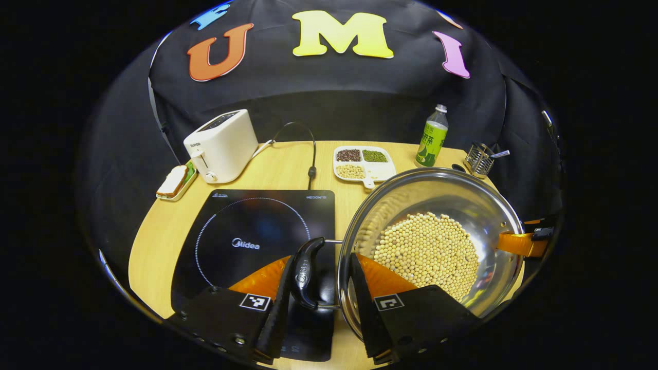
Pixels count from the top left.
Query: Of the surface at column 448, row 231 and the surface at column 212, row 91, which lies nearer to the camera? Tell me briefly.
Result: the surface at column 448, row 231
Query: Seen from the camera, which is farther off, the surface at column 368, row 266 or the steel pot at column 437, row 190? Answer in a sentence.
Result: That would be the steel pot at column 437, row 190.
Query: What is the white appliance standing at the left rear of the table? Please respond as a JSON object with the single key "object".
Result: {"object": "toaster"}
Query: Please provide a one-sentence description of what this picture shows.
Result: A gripper is at the handle of a metal pot containing pale round beans, on a wooden table that also holds a black cooktop, a white toaster, a divided dish and a green-labelled bottle, with colourful letters on a dark backdrop behind.
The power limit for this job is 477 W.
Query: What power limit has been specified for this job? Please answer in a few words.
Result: 477 W
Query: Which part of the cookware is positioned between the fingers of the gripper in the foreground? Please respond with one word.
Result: Handle
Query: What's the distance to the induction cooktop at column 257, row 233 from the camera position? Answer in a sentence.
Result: I'd say 22.9cm.
